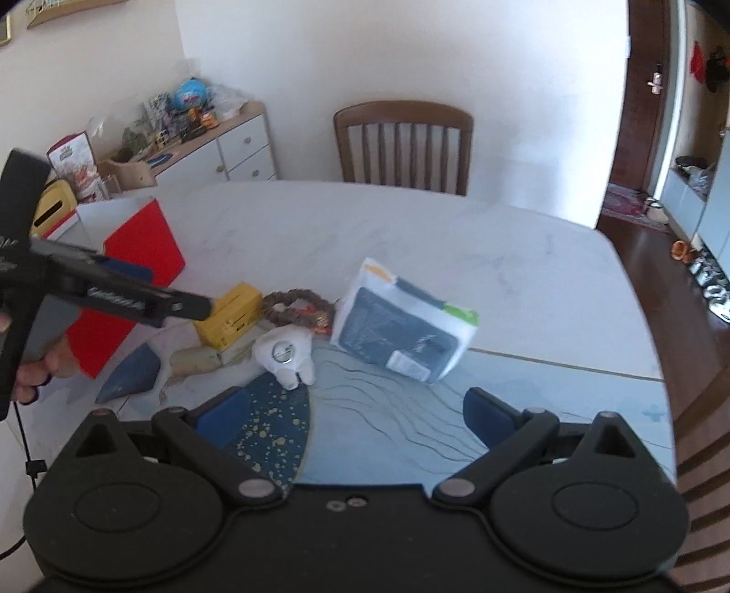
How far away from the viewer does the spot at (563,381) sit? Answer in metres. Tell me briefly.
The spot at (563,381) appears at a camera distance of 0.252 m.
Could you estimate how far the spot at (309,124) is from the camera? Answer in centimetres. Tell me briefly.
From where the picture was taken, the spot at (309,124) is about 112.7 cm away.
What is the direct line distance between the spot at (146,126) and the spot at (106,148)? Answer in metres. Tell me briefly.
The estimated distance from the spot at (106,148) to the spot at (146,126) is 0.178 m.
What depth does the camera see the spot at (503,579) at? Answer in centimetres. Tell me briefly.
The distance between the lens and the spot at (503,579) is 3.4 cm.
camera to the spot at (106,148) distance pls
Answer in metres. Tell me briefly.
Looking through the camera, the spot at (106,148) is about 0.746 m away.
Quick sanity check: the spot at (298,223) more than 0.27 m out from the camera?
Yep.
